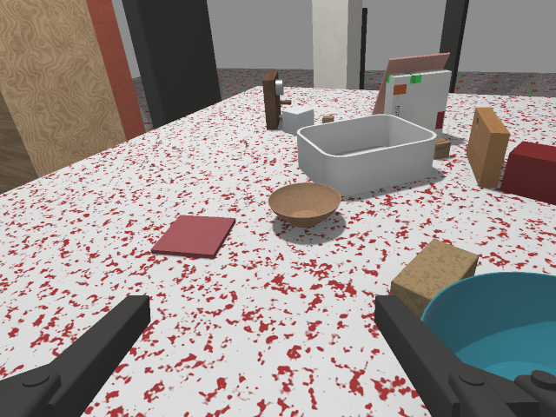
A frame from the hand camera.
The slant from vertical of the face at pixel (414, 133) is 0°.
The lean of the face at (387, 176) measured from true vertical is 0°.
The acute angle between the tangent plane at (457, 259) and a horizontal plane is 0°.
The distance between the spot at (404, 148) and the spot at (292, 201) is 6.9 inches.
